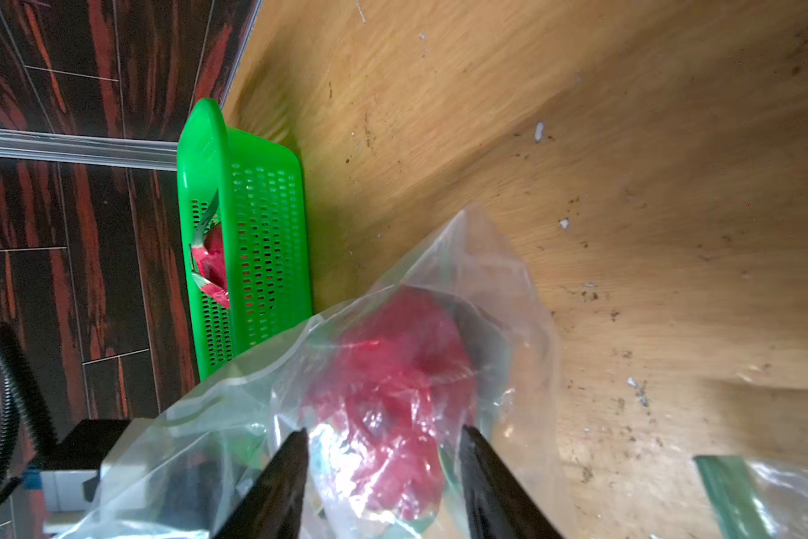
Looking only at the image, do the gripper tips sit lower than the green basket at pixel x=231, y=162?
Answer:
Yes.
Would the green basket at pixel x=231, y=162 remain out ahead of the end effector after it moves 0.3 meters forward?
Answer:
No.
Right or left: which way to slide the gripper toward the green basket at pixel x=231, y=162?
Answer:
Left.
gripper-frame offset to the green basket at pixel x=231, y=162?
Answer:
Left: 0.133 meters, up: 0.046 meters, forward: 0.226 meters.
